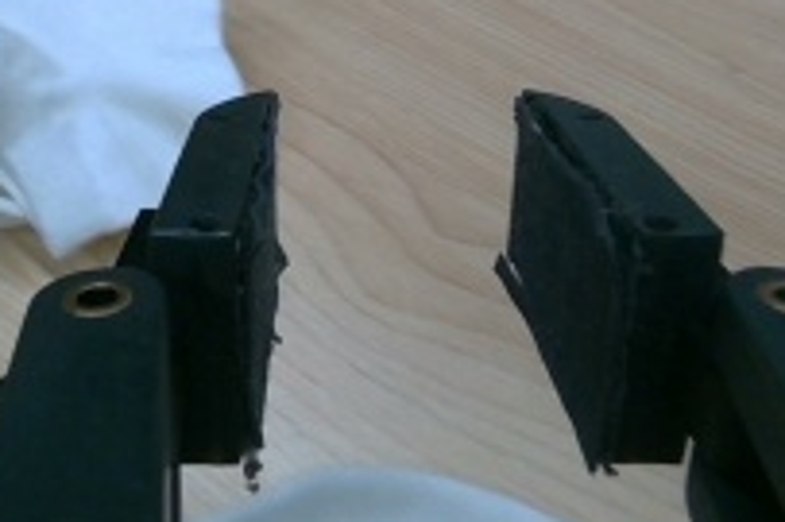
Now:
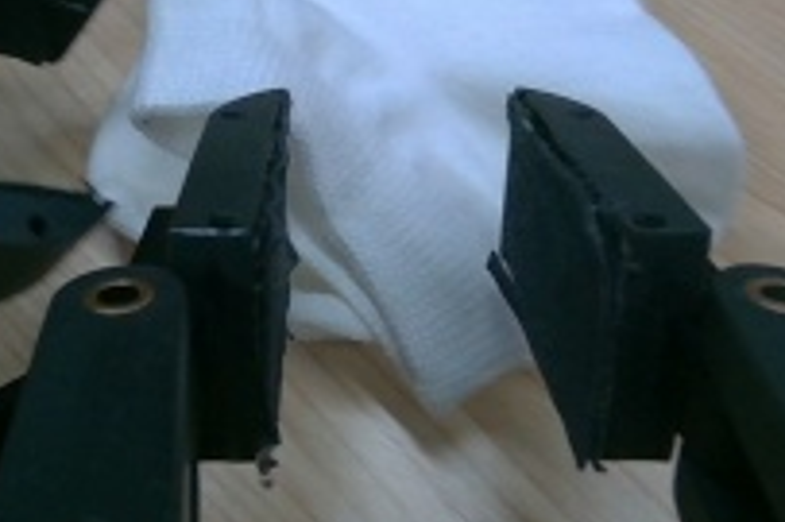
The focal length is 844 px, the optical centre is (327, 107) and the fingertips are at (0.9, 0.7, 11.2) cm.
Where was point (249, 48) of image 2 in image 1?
out of view
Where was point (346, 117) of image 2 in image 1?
[19, 98]
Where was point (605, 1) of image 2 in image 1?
[200, 38]
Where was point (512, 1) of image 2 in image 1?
[144, 37]
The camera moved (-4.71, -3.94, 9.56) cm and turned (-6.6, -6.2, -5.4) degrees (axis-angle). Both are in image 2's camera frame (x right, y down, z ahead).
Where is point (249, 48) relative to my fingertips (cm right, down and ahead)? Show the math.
Match in image 1: out of view, so can't triangulate
Depth ≈ 10.6 cm
Right of the camera = (x − centre x) × depth / focal length = (249 − 327) × 10.6 / 844 = -1.0 cm
Down from the camera = (y − centre y) × depth / focal length = (48 − 107) × 10.6 / 844 = -0.7 cm
From the fingertips = (right, down, depth) − fingertips = (-1.0, -0.7, 10.6) − (0.9, 0.7, 11.2) = (-1.9, -1.4, -0.6) cm
Would closing now pinch that exact spot? maybe
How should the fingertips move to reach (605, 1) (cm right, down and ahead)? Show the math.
Match in image 1: (200, 38)
Lens distortion: small
Without the rotation = (200, 38) rotated by (6.6, 6.2, 5.4) degrees = (303, -68)
Parallax in x = 303 − 605 = -302 px
Pixels from centre = 303 − 327 = -24 px
Depth = (focal length × move right − pixels from centre × move ahead) / parallax = (844 × (-4.71) − (-24) × 9.56) / (-302) = (-3975.24 − (-229.44)) / (-302) = -3745.8 / (-302) = 12.4 cm
Right of the camera = (x − centre x) × depth / focal length = (605 − 327) × 12.4 / 844 = 4.1 cm
Down from the camera = (y − centre y) × depth / focal length = (1 − 107) × 12.4 / 844 = -1.6 cm
From the fingertips = (right, down, depth) − fingertips = (4.1, -1.6, 12.4) − (0.9, 0.7, 11.2) = (3.2, -2.3, 1.2) cm
Would closing now pinch that exact spot? no
